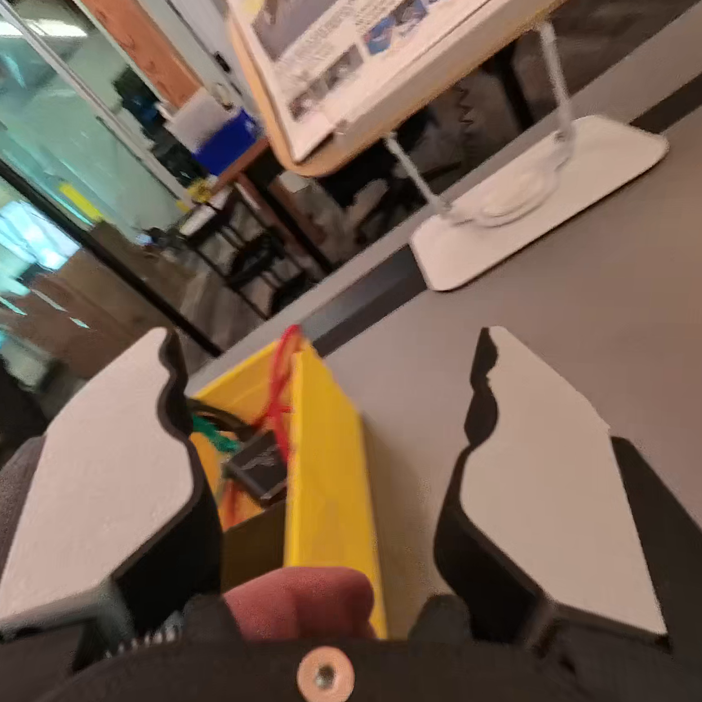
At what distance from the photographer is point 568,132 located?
0.464 m

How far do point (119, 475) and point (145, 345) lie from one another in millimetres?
43

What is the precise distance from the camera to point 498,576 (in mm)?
64

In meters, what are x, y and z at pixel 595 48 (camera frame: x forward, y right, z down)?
(2.343, 1.190, -1.487)

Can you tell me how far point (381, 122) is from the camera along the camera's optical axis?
1.309 ft

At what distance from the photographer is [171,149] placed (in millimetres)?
4073

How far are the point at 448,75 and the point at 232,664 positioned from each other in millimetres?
427

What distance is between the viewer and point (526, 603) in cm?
6.2

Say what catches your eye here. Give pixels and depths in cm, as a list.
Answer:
- blue box (227, 141): 153.2 cm

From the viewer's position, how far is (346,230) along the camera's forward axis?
2.794 metres

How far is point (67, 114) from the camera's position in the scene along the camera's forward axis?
4.259 meters

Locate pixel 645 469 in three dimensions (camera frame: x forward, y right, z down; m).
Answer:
(0.081, 0.051, 0.021)

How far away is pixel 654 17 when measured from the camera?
2.174m
